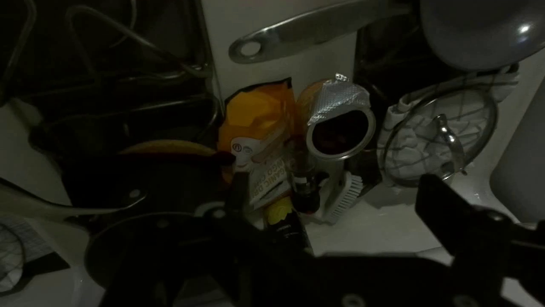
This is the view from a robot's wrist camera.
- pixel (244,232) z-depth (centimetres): 10
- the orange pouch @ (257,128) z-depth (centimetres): 33
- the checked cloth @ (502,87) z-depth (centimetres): 40
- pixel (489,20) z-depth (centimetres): 33
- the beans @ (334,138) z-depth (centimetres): 40
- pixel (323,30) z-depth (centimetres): 24
